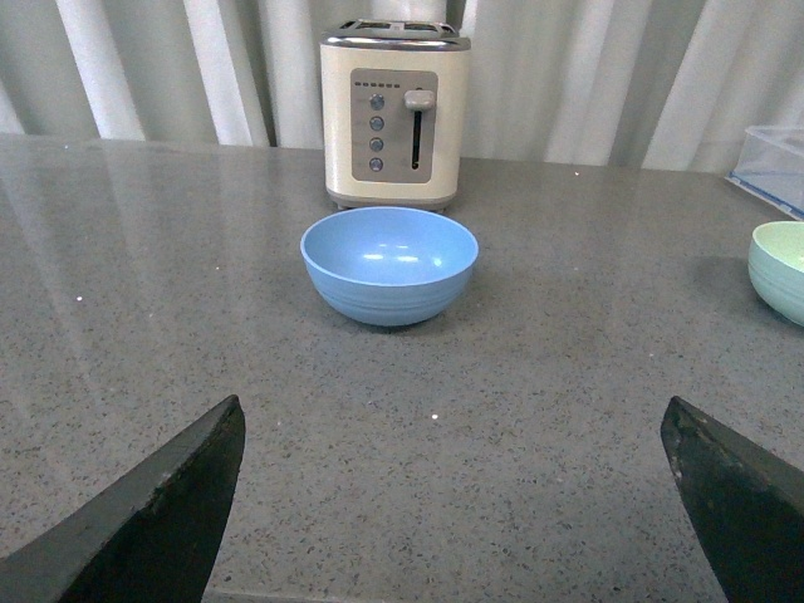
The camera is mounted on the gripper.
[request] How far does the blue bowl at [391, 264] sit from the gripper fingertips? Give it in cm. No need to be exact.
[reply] 35 cm
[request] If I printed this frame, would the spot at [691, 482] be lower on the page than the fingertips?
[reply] yes
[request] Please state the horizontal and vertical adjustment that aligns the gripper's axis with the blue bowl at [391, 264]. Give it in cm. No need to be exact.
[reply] left by 2 cm, down by 12 cm
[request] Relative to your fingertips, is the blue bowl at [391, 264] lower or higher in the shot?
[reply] higher
